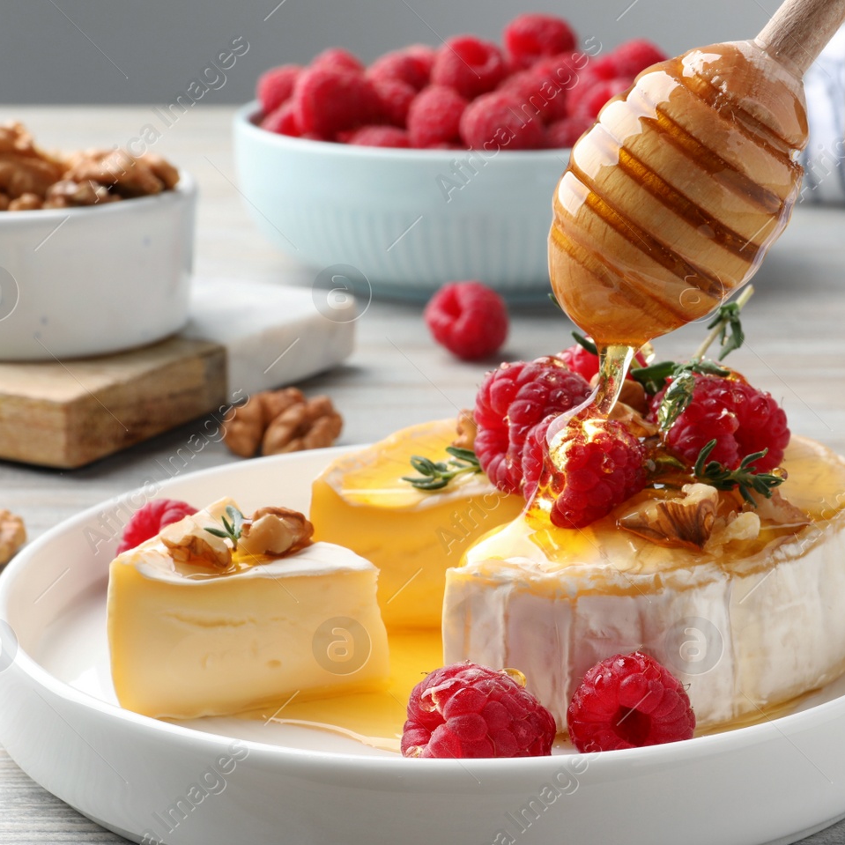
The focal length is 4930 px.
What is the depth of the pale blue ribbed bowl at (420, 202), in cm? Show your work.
Edges: (237, 179), (549, 227)
Actual span ≈ 7.9 cm
Span in pixels = √((549 − 237)² + (227 − 179)²) = 316 px
Distance from the camera = focal length × actual span / span in pixels = 4930 × 7.9 / 316 = 123.2 cm
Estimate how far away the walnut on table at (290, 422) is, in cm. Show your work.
Edges: (222, 431), (340, 414)
Actual span ≈ 2.6 cm
Span in pixels = √((340 − 222)² + (431 − 414)²) = 119 px
Distance from the camera = focal length × actual span / span in pixels = 4930 × 2.6 / 119 = 107.7 cm
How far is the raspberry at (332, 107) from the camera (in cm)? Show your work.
Edges: (294, 103), (380, 103)
Actual span ≈ 2.2 cm
Span in pixels = 380 − 294 = 86 px
Distance from the camera = focal length × actual span / span in pixels = 4930 × 2.2 / 86 = 126.1 cm
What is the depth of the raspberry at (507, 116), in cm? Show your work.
Edges: (460, 123), (542, 123)
Actual span ≈ 2.0 cm
Span in pixels = 542 − 460 = 82 px
Distance from the camera = focal length × actual span / span in pixels = 4930 × 2.0 / 82 = 120.2 cm
